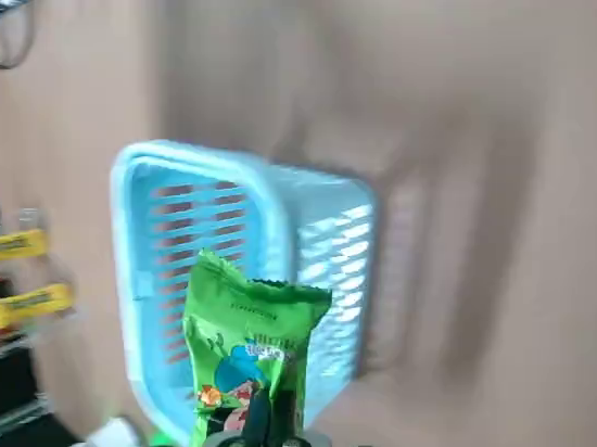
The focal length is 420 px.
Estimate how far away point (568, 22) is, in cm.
30.1
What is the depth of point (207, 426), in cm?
15.4
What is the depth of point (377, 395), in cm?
50.0
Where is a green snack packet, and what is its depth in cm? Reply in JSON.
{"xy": [248, 328], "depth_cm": 14.9}
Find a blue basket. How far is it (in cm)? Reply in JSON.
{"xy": [287, 222], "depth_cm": 28.3}
